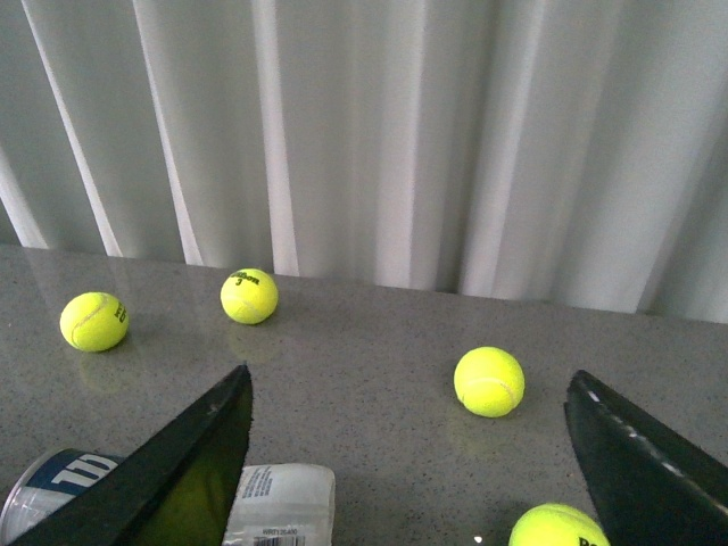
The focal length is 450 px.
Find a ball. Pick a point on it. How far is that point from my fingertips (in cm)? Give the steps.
Where the fingertips would meet: at (400, 380), depth ≈ 10.0 cm
Ball: at (489, 375), depth ≈ 42.5 cm
Forward = object depth - fingertip depth = 42.5 - 10.0 = 32.5 cm
Right of the fingertips ≈ 11.0 cm
Down from the fingertips ≈ 6.9 cm
Total distance = √(forward² + right² + down²) = √(32.5² + 11.0² + 6.9²) = 35.0 cm
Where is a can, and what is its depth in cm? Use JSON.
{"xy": [61, 472], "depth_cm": 29.0}
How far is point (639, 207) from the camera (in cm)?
55.5
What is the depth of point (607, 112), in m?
0.519
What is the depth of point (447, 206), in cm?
60.7
